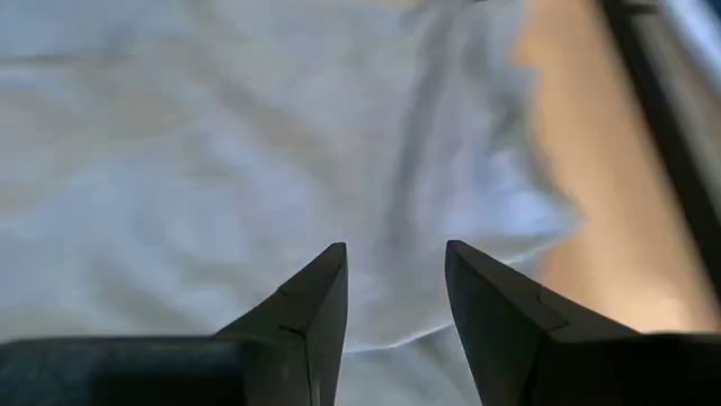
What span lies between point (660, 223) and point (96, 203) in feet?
1.236

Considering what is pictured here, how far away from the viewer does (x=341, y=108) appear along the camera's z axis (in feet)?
0.755

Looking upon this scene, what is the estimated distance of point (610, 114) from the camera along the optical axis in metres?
0.305

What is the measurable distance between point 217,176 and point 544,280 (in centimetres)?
21.0

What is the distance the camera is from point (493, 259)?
0.089 metres

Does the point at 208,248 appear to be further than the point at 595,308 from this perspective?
No

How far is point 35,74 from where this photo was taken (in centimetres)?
18.7

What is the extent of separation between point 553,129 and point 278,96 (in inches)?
8.25

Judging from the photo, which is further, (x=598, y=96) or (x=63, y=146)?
(x=598, y=96)

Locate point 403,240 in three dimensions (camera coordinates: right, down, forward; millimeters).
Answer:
(26, 21, 212)

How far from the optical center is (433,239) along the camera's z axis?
0.218 metres

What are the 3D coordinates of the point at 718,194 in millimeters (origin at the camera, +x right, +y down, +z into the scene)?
(278, -7, 280)

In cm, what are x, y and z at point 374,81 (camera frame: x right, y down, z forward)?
(1.0, -8.2, 24.5)

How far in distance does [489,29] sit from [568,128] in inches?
4.04

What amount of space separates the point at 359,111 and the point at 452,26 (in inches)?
4.82

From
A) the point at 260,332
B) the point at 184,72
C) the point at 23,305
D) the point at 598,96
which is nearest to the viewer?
the point at 260,332

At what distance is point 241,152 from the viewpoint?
20.3 cm

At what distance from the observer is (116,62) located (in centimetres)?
20.0

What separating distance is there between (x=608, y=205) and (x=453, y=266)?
0.788ft

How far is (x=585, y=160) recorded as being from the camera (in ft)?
0.919

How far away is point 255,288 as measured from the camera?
18.1 centimetres

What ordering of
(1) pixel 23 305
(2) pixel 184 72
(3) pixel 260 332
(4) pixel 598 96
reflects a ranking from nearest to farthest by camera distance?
1. (3) pixel 260 332
2. (1) pixel 23 305
3. (2) pixel 184 72
4. (4) pixel 598 96
